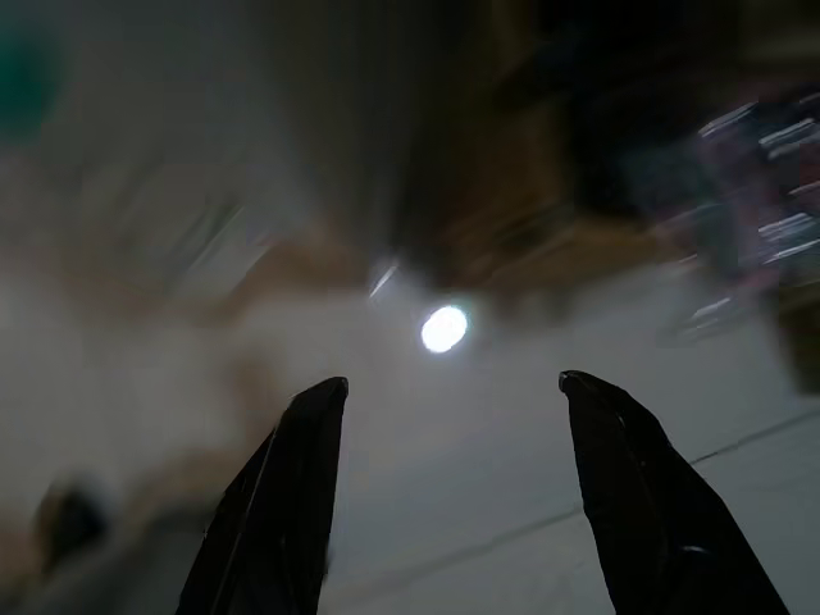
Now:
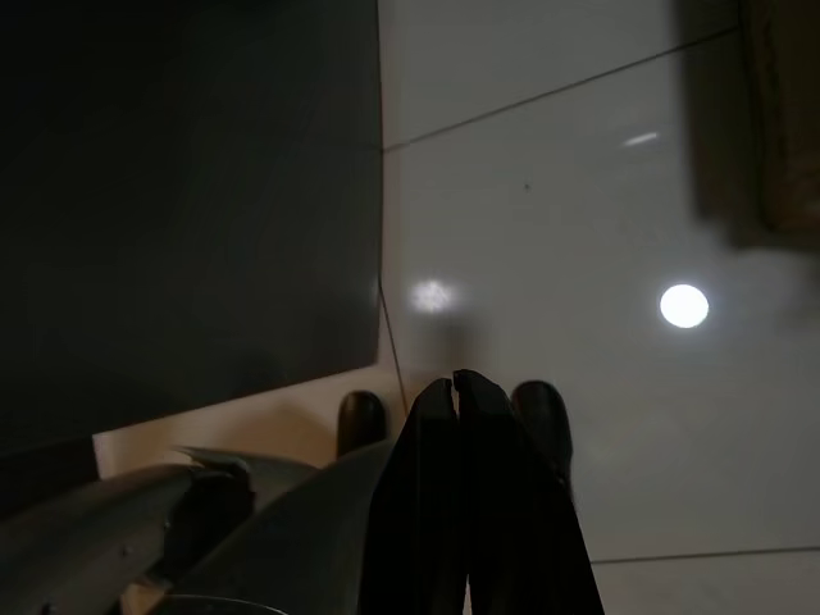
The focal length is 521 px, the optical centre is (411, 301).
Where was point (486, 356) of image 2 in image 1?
[218, 396]
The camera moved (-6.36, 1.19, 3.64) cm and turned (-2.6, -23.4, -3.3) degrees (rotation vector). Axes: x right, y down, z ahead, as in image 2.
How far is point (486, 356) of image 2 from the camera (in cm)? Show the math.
Match in image 1: (218, 396)
Lens distortion: small
With the camera's turn undone = (218, 396) rotated by (2.6, 23.4, 3.3) degrees = (435, 362)
Shift in x = 435 - 486 = -51 px
Pixels from centre = 435 - 411 = 24 px
Depth = (focal length × move right - pixels from centre × move ahead) / shift = (521 × (-6.36) - 24 × 3.64) / (-51) = (-3313.56 - 87.36) / (-51) = -3400.92 / (-51) = 66.7 cm
